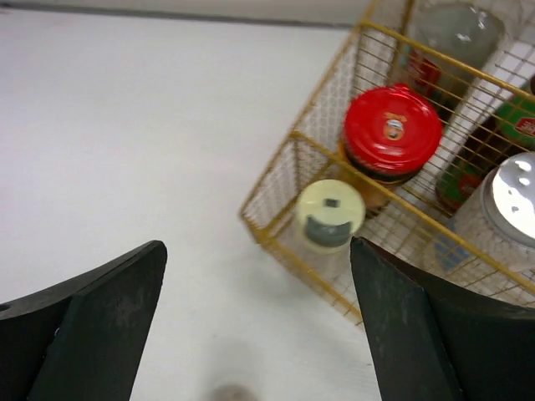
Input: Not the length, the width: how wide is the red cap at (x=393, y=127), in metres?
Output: 0.063m.
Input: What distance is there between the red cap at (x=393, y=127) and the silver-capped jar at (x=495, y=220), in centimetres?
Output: 8.3cm.
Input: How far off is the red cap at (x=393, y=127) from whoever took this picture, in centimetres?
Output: 21.8cm.
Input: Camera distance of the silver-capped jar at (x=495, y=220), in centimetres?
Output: 18.2cm.
